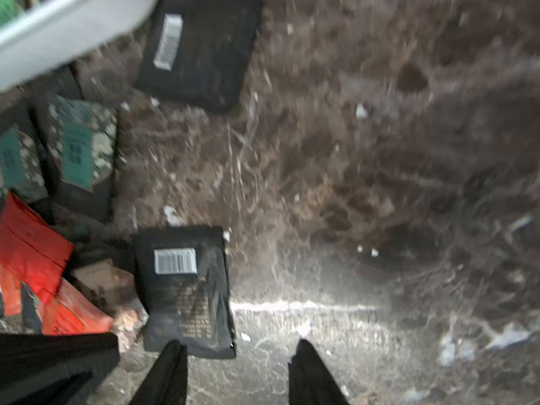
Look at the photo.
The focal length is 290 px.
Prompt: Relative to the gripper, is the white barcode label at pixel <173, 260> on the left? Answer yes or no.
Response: Yes.

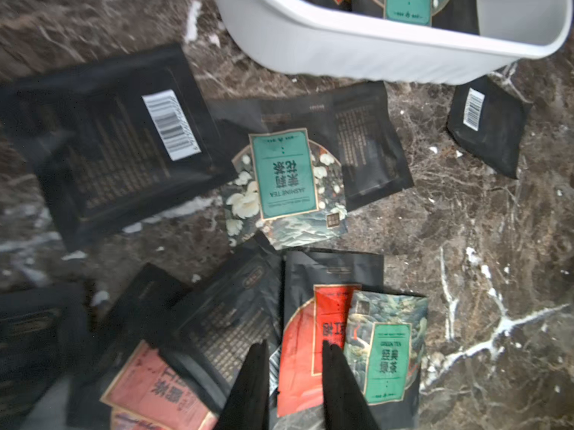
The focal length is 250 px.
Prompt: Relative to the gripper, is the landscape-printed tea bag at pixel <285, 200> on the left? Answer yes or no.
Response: Yes.

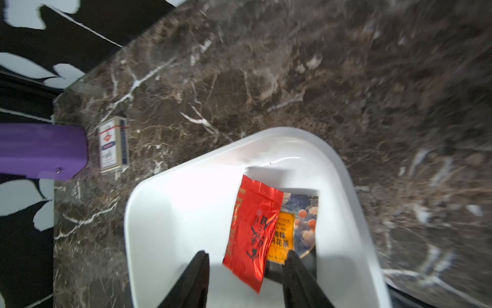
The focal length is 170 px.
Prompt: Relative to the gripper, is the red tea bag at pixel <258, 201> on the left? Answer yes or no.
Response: No.

